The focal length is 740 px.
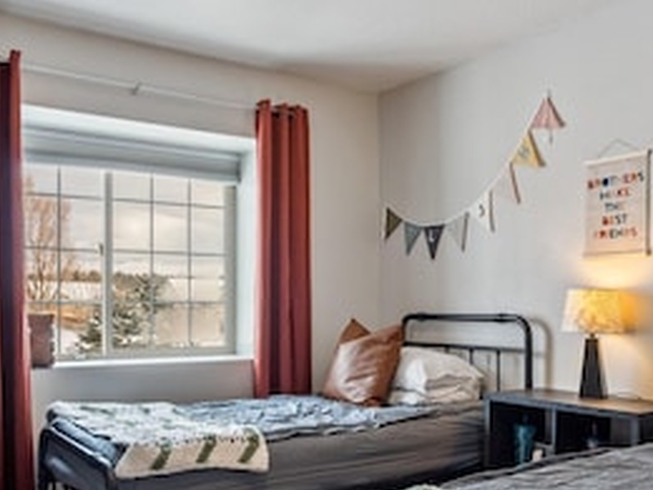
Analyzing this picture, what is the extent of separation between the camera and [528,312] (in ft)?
11.8

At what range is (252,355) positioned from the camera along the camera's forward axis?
13.7ft

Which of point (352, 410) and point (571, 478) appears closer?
point (571, 478)

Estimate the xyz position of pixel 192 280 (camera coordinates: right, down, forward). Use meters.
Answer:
(-0.77, 0.22, 4.34)

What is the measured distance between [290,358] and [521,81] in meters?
1.88

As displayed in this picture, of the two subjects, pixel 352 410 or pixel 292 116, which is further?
pixel 292 116

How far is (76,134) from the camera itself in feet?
12.8

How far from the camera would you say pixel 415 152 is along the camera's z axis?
4.36 m

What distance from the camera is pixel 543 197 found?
3.55m

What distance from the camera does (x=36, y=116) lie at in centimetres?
372

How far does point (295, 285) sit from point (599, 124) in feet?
5.86

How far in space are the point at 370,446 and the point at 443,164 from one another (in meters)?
1.82

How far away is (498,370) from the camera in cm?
373

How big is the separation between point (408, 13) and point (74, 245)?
2064 mm

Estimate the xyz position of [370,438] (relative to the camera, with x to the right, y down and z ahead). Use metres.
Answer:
(0.18, 0.78, 2.93)

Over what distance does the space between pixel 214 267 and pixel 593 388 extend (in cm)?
229

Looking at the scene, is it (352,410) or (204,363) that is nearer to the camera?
(352,410)

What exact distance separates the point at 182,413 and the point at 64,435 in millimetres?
525

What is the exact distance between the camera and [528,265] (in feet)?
11.8

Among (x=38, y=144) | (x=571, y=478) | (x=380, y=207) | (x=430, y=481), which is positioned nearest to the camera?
(x=571, y=478)

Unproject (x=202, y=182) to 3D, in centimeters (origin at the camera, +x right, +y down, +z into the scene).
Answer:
(-71, -35, 438)

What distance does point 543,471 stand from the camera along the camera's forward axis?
206 centimetres

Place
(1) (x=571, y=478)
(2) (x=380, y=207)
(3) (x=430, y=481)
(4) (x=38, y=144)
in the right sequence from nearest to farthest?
(1) (x=571, y=478) → (3) (x=430, y=481) → (4) (x=38, y=144) → (2) (x=380, y=207)
